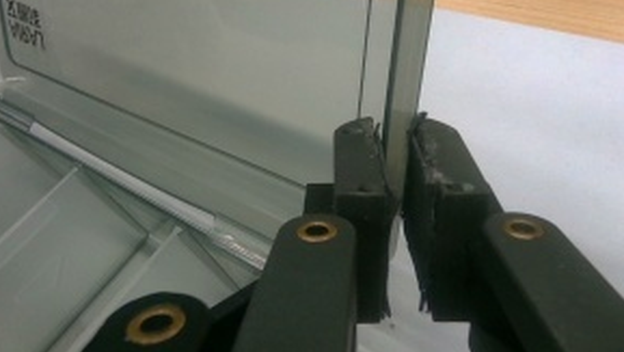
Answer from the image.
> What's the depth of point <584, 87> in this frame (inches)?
7 in.
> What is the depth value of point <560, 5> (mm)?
231 mm.
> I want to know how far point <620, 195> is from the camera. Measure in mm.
141 mm.
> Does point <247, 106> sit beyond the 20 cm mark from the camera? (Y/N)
N.
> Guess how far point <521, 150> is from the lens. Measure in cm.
16 cm.
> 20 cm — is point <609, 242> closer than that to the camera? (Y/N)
Y.
